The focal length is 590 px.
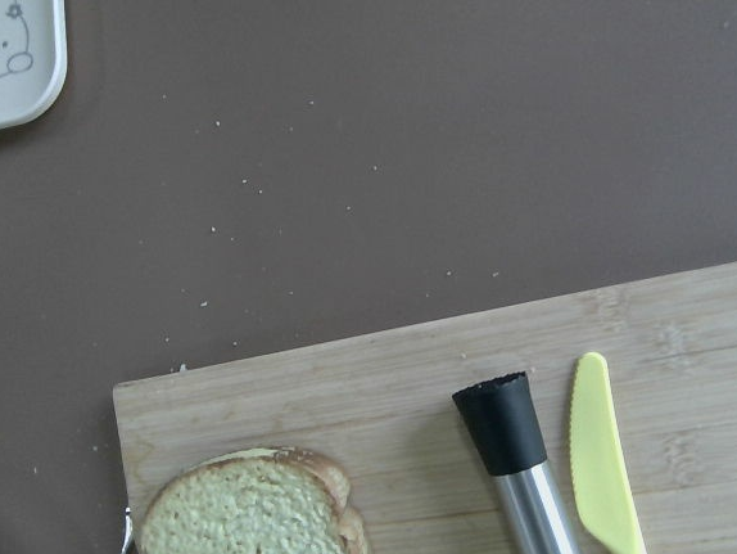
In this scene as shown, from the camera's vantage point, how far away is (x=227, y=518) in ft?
0.888

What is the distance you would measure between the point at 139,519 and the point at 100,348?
3.76 inches

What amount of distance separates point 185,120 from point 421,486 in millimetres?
230

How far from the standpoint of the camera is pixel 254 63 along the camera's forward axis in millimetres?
324

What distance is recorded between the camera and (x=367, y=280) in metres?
0.298

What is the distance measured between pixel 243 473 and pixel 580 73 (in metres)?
0.243

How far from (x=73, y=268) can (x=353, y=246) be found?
0.548 feet

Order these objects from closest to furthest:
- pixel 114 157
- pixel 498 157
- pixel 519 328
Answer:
pixel 519 328
pixel 498 157
pixel 114 157

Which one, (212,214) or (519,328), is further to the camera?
(212,214)

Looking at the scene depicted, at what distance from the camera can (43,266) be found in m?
0.351

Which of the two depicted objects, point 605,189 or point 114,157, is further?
point 114,157

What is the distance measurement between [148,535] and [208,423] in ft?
0.185

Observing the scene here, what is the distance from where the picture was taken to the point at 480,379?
26.5 cm

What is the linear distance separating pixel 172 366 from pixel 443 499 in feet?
0.523

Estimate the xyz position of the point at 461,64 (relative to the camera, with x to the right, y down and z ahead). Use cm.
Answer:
(4.6, -10.5, 29.4)

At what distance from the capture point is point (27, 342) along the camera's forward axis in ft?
1.145

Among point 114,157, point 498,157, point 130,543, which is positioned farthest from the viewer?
point 114,157

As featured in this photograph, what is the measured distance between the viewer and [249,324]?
313 millimetres

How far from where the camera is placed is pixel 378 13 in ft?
1.010

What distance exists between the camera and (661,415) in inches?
9.61

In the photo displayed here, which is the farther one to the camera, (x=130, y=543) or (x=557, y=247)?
(x=130, y=543)

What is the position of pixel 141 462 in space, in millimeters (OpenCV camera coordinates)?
(-115, 94, 304)

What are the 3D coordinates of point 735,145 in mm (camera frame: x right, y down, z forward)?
(162, -58, 258)
